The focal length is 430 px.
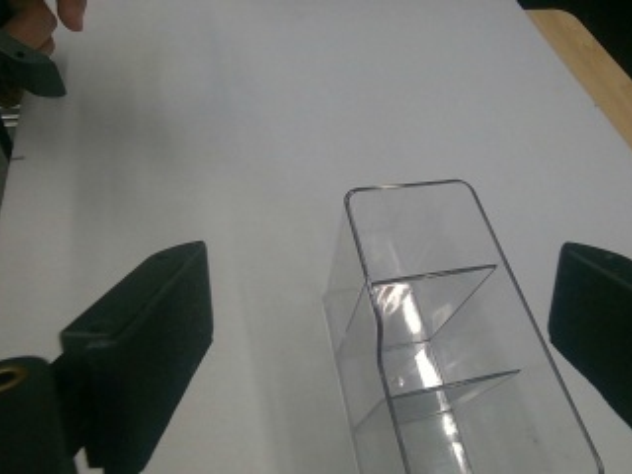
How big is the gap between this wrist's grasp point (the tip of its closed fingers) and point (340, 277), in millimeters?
110

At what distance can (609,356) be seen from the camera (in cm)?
7.9

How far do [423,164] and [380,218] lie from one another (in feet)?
0.528

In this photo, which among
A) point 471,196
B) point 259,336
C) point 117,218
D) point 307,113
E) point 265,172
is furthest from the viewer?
point 307,113

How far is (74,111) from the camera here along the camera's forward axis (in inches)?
13.13

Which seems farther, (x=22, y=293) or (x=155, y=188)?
(x=155, y=188)

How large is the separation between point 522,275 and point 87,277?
0.942 ft

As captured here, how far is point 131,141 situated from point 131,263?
10.5cm

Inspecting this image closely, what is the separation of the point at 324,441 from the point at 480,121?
11.85 inches

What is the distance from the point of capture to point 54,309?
25.1 cm

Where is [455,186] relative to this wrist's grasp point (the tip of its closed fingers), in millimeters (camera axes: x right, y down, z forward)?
(51, -30, 85)

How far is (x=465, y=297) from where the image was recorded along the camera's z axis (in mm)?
210

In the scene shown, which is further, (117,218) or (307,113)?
(307,113)

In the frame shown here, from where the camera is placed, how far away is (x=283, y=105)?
365mm

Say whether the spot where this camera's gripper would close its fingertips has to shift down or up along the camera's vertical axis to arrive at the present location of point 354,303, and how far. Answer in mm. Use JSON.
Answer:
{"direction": "down", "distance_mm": 25}

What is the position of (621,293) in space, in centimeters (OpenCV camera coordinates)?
(5.5, 1.0, 7.5)

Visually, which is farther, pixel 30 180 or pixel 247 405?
pixel 30 180

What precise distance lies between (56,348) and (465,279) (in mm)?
218

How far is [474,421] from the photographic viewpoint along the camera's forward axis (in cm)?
21.9

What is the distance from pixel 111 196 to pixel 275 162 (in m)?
0.117

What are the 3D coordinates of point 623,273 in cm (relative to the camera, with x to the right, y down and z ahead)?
(5.7, 0.7, 7.7)

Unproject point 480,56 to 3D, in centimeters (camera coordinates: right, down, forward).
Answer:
(17.2, -18.8, 43.9)

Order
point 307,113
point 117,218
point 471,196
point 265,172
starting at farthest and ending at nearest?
point 307,113, point 265,172, point 117,218, point 471,196

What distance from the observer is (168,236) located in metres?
0.285

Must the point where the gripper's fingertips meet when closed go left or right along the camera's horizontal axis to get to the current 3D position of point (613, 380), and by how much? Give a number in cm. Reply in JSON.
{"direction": "right", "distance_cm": 4.3}

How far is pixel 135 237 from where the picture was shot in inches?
11.10

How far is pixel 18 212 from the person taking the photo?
282 mm
